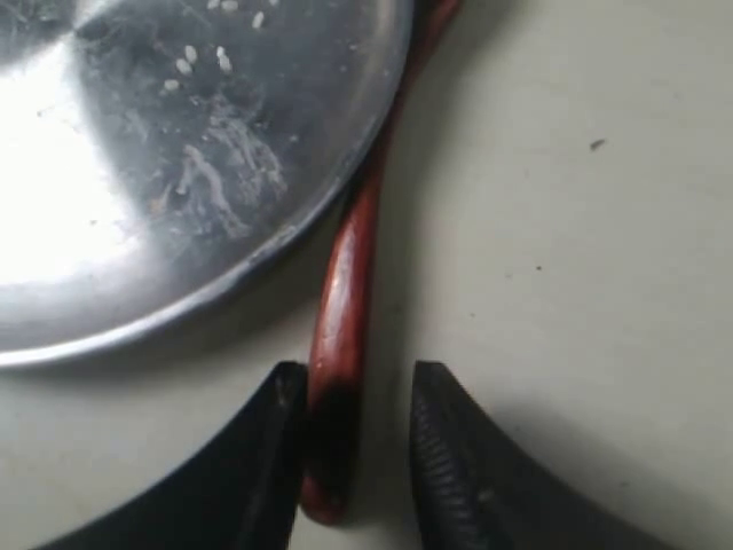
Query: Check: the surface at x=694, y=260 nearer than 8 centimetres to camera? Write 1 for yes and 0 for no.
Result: 0
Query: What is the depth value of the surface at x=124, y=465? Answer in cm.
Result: 13.5 centimetres.
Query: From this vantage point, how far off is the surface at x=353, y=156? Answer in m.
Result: 0.138 metres.
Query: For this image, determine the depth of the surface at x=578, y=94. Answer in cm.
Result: 15.5 centimetres.
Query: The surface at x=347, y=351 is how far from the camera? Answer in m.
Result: 0.127 metres.
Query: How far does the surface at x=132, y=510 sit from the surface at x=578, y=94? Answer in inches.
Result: 5.6 inches.
